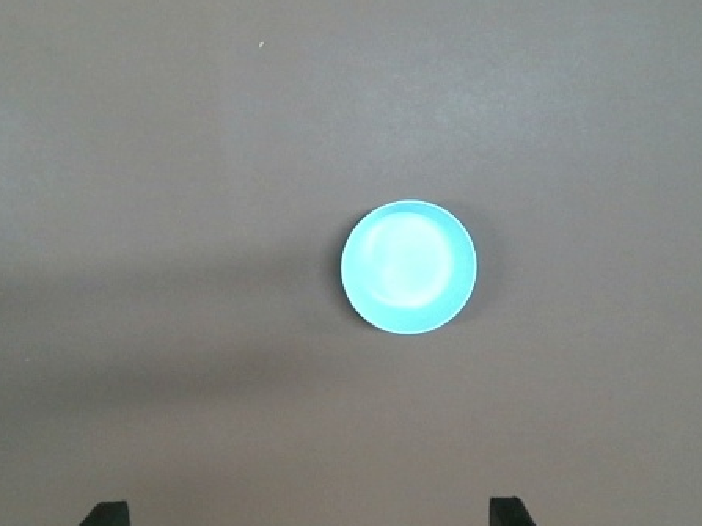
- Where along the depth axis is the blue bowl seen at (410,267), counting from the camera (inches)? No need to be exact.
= 22
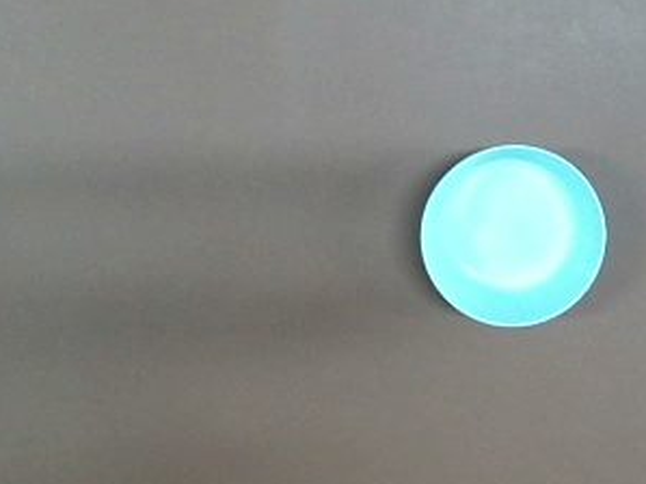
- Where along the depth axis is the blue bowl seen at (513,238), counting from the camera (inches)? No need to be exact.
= 22
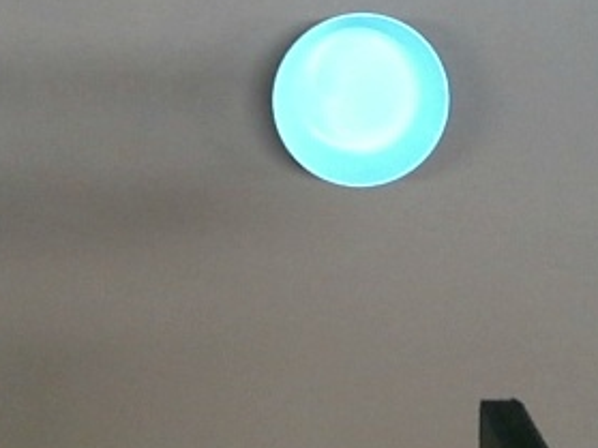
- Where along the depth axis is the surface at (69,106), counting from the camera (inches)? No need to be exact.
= 24
